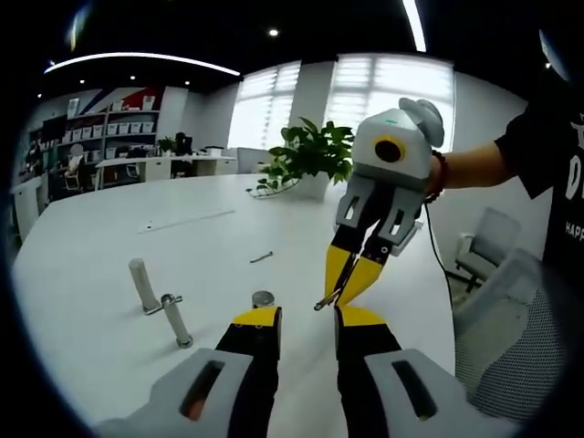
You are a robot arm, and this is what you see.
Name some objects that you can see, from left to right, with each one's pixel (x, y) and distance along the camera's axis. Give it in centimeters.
1. white desk: [151, 169], 199.2 cm
2. green potted plant: [166, 145], 241.5 cm
3. metal cylinder: [169, 303], 11.7 cm
4. metal cylinder: [262, 298], 15.1 cm
5. green potted plant: [310, 157], 75.3 cm

